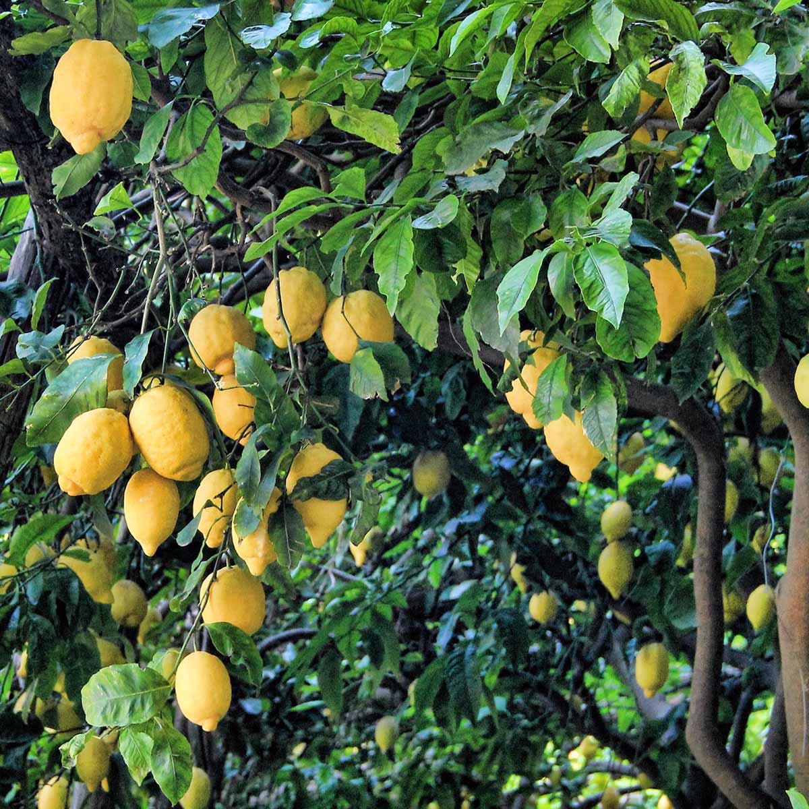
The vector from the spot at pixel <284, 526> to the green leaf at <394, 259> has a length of 0.30 metres.
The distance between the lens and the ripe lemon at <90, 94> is 1.47 metres.
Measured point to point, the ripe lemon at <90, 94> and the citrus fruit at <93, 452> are 0.34 metres apart.
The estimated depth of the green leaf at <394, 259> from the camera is 1.40 metres.
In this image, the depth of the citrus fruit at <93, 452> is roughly 1.44 metres.
